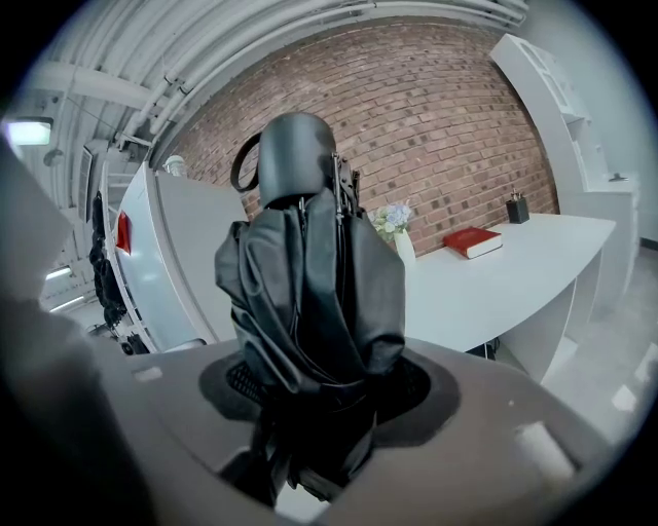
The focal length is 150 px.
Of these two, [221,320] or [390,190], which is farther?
[390,190]

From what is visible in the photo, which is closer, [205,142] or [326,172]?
[326,172]

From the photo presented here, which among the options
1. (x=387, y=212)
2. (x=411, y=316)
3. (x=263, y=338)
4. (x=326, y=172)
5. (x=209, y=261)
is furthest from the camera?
(x=387, y=212)

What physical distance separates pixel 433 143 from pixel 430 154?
0.08m

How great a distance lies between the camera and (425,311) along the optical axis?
0.40 m

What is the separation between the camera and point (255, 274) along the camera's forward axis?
0.205ft

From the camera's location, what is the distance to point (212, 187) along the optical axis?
0.62m

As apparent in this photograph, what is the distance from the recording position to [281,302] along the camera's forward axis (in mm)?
64

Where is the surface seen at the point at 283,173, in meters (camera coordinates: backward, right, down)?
(-0.085, -0.029, -0.052)

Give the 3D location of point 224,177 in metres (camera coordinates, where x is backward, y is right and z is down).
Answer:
(-0.886, -0.742, -0.570)

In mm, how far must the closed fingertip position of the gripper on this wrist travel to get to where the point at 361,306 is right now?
54

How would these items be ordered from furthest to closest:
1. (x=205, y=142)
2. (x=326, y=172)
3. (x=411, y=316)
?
(x=205, y=142) → (x=411, y=316) → (x=326, y=172)

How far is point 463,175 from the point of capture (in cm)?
65.1

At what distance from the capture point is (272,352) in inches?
2.38

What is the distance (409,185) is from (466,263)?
48.2 cm

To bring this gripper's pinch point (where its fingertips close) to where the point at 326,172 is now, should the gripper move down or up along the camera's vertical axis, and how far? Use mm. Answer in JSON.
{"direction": "up", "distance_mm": 107}

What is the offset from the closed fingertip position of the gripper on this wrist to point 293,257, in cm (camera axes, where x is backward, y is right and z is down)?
(3.6, -1.0, -5.4)

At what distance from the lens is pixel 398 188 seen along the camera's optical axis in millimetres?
743

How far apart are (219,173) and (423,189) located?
1319 millimetres

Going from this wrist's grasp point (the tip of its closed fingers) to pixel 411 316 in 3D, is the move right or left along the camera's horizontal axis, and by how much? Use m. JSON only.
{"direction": "right", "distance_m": 0.243}

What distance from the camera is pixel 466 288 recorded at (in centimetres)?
39.1

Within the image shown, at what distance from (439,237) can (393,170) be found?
448mm

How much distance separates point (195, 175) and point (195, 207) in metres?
0.82

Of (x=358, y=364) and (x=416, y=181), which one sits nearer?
(x=358, y=364)

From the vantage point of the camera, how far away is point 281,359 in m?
0.06

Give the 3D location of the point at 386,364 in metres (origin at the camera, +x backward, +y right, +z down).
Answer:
(-0.064, 0.026, 0.051)

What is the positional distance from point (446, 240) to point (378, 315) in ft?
2.90
